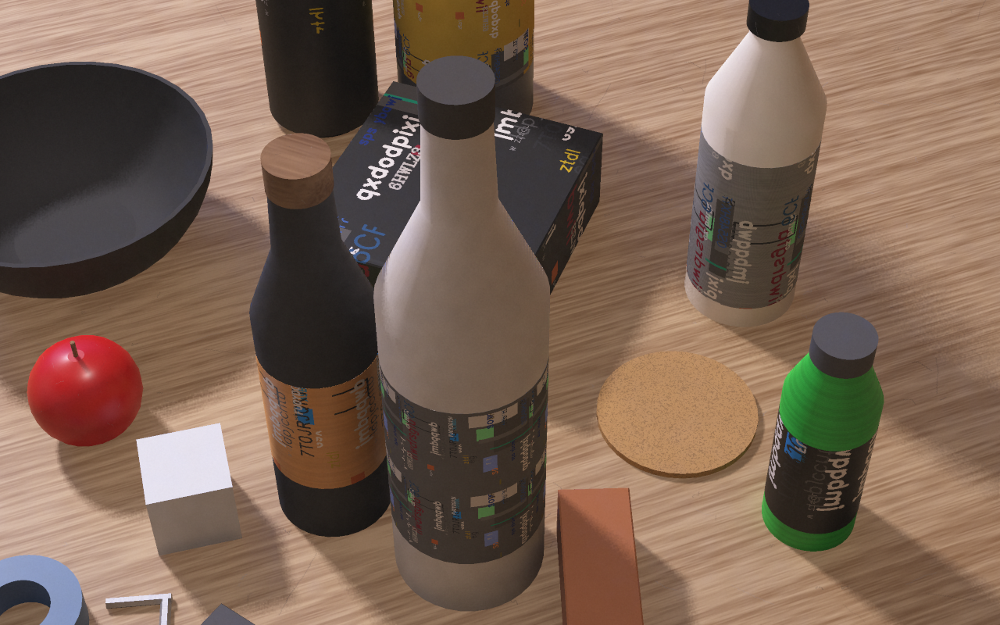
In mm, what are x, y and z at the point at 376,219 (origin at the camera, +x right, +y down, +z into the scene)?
(-69, -52, 946)

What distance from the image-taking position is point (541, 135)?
99.5 centimetres

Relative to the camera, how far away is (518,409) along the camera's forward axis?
2.408 ft

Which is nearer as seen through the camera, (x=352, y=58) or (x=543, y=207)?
(x=543, y=207)

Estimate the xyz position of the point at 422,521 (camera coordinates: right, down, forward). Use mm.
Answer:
(-36, 98, 788)

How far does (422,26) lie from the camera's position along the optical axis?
3.340 ft

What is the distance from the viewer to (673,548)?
0.857m

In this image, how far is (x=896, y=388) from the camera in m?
0.931

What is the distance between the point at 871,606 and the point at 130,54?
0.623 m

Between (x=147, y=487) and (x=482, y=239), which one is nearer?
(x=482, y=239)

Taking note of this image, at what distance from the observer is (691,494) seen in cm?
88.0

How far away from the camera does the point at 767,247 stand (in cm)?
91.9

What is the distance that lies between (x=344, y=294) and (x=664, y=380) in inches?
9.46

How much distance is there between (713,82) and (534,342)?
235 mm

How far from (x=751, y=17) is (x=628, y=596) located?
292 millimetres

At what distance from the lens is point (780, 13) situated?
83.4 centimetres

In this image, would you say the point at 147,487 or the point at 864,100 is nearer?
the point at 147,487

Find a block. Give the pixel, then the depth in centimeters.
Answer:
(188, 489), 83.0 centimeters
